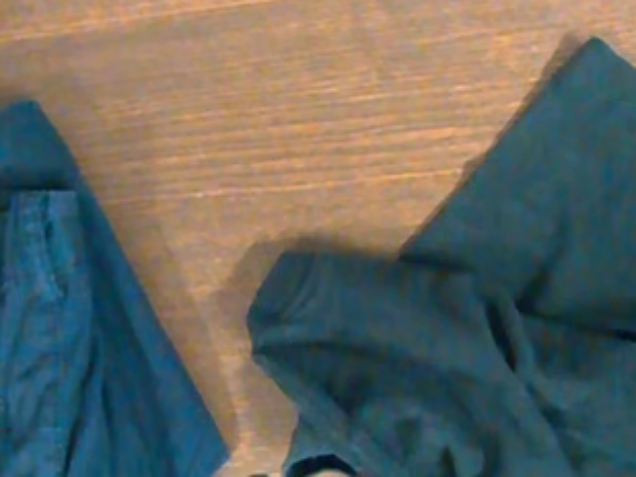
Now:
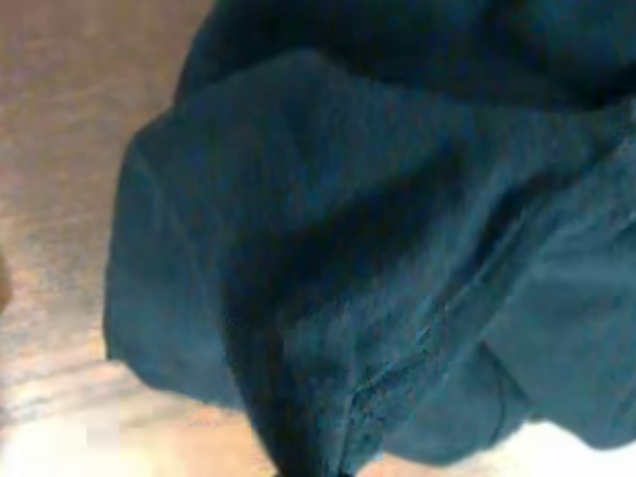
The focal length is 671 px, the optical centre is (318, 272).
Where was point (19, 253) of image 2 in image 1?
[247, 422]
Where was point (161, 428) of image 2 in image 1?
out of view
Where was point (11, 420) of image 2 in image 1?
out of view
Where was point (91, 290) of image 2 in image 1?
[281, 448]
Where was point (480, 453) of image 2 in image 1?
out of view
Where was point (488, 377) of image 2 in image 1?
out of view
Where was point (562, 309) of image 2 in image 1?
out of view
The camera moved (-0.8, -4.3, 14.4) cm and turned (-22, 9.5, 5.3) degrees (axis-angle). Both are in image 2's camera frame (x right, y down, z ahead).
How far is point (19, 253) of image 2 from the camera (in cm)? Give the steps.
Same point in image 1: (247, 422)
Lens distortion: small
Without the rotation = (247, 422) rotated by (22, -9.5, -5.3) degrees = (134, 173)
Parallax in x = 134 − 19 = 115 px
Pixels from centre = 134 − 318 = -184 px
Depth = (focal length × move right − pixels from centre × move ahead) ÷ parallax = (671 × (-0.8) − (-184) × 14.4) ÷ 115 = (-536.8 − (-2649.6)) ÷ 115 = 2112.8 ÷ 115 = 18.4 cm
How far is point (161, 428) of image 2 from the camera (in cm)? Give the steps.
Same point in image 1: out of view, so can't triangulate
Estimated depth ≈ 19.9 cm
